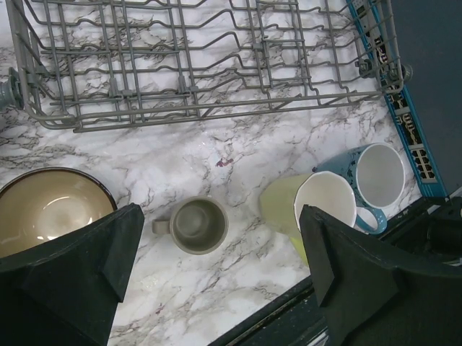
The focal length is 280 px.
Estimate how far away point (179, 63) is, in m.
0.369
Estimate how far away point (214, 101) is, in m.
0.394
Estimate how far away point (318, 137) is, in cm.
44.6
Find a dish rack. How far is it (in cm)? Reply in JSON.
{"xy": [105, 64], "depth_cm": 34.2}
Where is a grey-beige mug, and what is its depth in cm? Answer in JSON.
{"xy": [196, 225], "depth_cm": 36.4}
